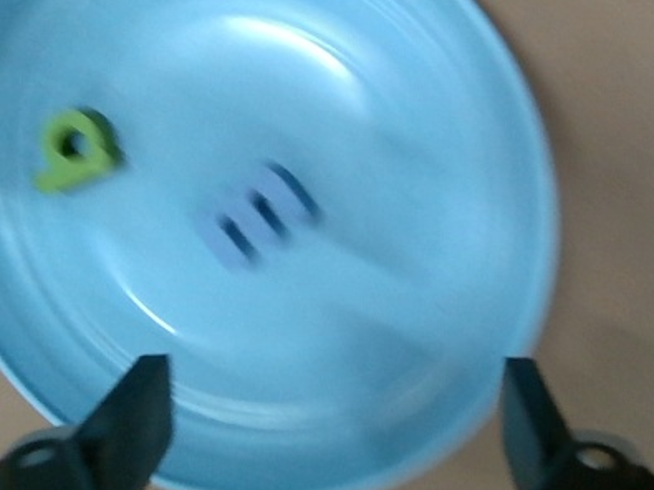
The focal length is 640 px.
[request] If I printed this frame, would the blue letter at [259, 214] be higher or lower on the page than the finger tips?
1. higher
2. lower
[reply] 1. higher
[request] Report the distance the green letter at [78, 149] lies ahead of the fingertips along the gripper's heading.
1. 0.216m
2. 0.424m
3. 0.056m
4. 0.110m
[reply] 3. 0.056m
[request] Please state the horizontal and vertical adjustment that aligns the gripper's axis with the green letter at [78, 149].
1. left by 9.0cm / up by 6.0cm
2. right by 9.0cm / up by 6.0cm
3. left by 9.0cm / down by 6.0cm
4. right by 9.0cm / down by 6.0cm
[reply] 1. left by 9.0cm / up by 6.0cm
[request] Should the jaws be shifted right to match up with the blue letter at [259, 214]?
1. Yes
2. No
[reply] 2. No
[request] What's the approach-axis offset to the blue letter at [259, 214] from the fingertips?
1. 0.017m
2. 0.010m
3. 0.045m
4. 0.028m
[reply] 3. 0.045m
